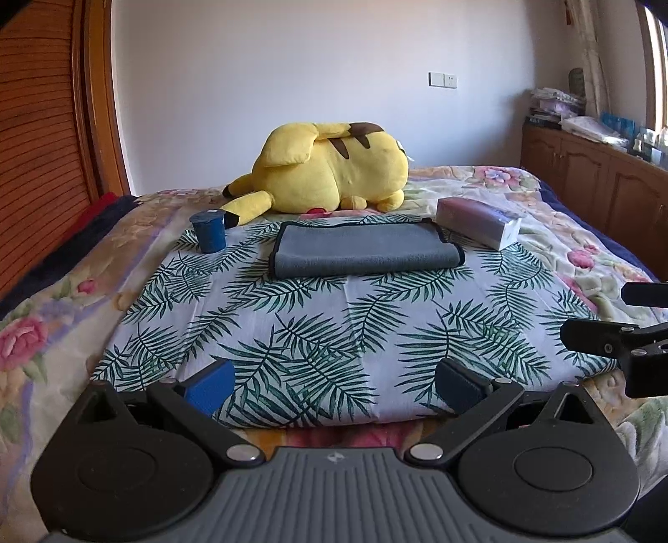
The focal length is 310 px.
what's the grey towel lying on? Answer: the leaf-print cloth
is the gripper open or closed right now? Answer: The gripper is open, with its jaws apart.
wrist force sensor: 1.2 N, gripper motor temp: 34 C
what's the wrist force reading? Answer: The wrist force sensor reads 1.2 N.
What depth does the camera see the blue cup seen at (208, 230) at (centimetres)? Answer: 51.2 cm
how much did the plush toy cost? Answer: can't tell from the photo
